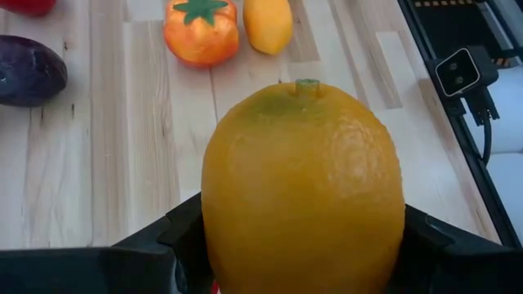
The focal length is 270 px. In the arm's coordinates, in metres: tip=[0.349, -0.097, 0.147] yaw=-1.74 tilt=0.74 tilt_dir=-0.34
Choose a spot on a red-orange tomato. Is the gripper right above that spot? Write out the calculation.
Red-orange tomato: pixel (201, 30)
Where the gripper would land: (288, 195)
Gap right in the image ≈ -0.056 m
Gap up in the image ≈ 0.168 m
Image right, in the arm's axes = (cos(yaw), sin(yaw)) = (cos(-1.74), sin(-1.74)) = (-0.168, -0.986)
Image up, in the arm's axes = (-sin(yaw), cos(yaw)) = (0.986, -0.168)
Move = gap right × image right + gap up × image up = -0.056 × (-0.168, -0.986) + 0.168 × (0.986, -0.168) = (0.175, 0.027) m
New position = tip + move = (0.349, -0.097) + (0.175, 0.027) = (0.524, -0.070) m
Length of the move = √(0.175² + 0.027²) = 0.177 m
Lined up (within 0.02 m)? 0.177 ≥ 0.02, so no
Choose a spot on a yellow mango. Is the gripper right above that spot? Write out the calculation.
Yellow mango: pixel (268, 23)
Where the gripper would land: (288, 195)
Gap right in the image ≈ 0.008 m, after correcting for the viewing angle (in raw pixels, the point is left of the landing spot)
Gap up in the image ≈ 0.198 m
Image right, in the arm's axes = (cos(yaw), sin(yaw)) = (cos(-1.74), sin(-1.74)) = (-0.168, -0.986)
Image up, in the arm's axes = (-sin(yaw), cos(yaw)) = (0.986, -0.168)
Move = gap right × image right + gap up × image up = 0.008 × (-0.168, -0.986) + 0.198 × (0.986, -0.168) = (0.194, -0.041) m
New position = tip + move = (0.349, -0.097) + (0.194, -0.041) = (0.543, -0.138) m
Length of the move = √(0.194² + (-0.041)²) = 0.198 m
Lined up (within 0.02 m)? 0.198 ≥ 0.02, so no
